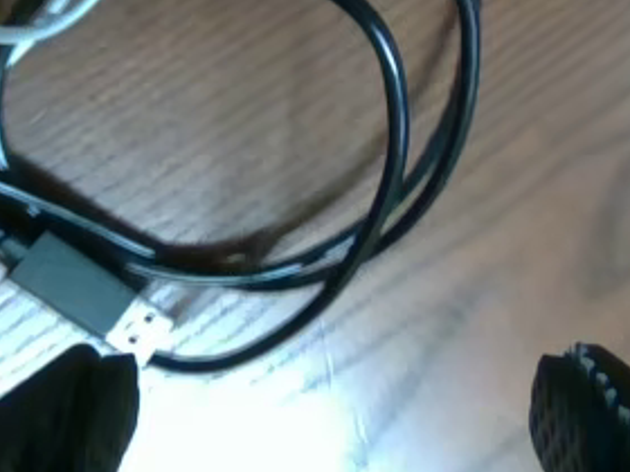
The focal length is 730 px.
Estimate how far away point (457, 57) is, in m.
0.223
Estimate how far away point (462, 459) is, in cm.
24.5
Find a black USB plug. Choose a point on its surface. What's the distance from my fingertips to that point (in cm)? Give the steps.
Where the fingertips would meet: pixel (333, 387), depth ~ 9.5 cm
Black USB plug: pixel (61, 277), depth ~ 16.8 cm
Forward = object depth - fingertip depth = 16.8 - 9.5 = 7.3 cm
Right of the fingertips ~ -6.3 cm
Down from the fingertips ~ 0.1 cm
Total distance = sqrt(forward**2 + right**2 + down**2) = sqrt(7.3**2 + (-6.3)**2 + 0.1**2) = 9.6 cm
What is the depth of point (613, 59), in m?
0.252
